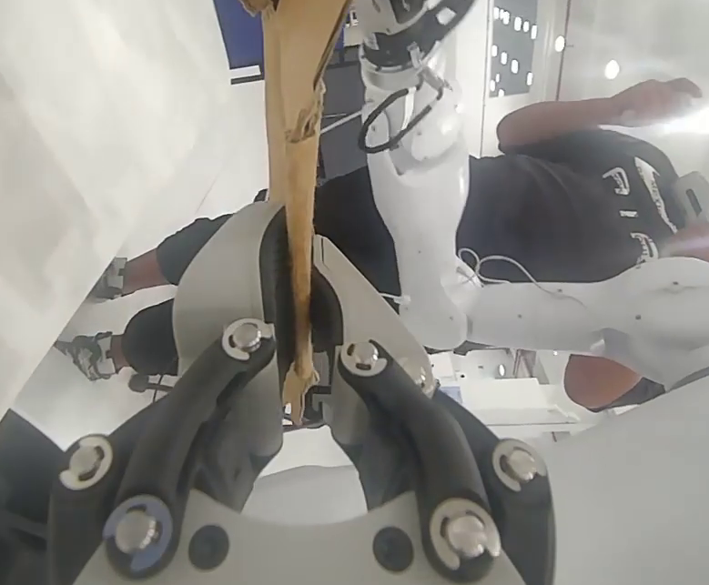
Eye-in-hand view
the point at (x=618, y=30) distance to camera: 5.427 m.
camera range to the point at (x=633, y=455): 0.384 m.
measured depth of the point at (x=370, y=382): 0.089 m.
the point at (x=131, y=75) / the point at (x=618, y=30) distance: 6.979 m.
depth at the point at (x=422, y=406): 0.084 m.
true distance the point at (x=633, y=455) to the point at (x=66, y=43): 0.518 m.
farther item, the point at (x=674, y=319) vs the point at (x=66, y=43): The point at (x=674, y=319).
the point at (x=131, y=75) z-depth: 0.306 m.
